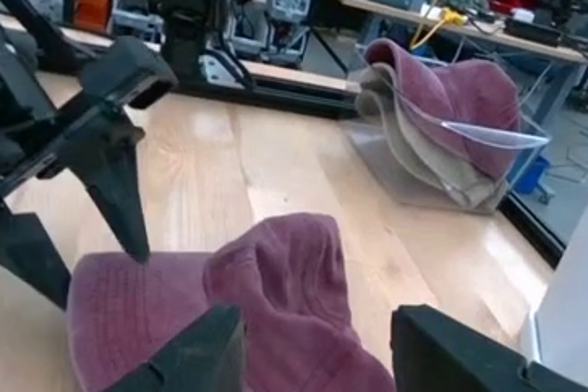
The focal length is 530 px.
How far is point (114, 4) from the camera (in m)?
2.389
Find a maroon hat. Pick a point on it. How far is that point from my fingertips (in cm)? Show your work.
Where the fingertips would meet: at (319, 318), depth: about 10.9 cm
Maroon hat: at (460, 93), depth: about 55.3 cm
Ahead = object depth - fingertip depth = 55.3 - 10.9 = 44.4 cm
Right of the fingertips: about 19.3 cm
Down from the fingertips: about -16.2 cm
Total distance = sqrt(ahead^2 + right^2 + down^2) = sqrt(44.4^2 + 19.3^2 + (-16.2)^2) = 51.1 cm
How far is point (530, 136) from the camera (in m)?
0.523
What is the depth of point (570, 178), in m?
3.357
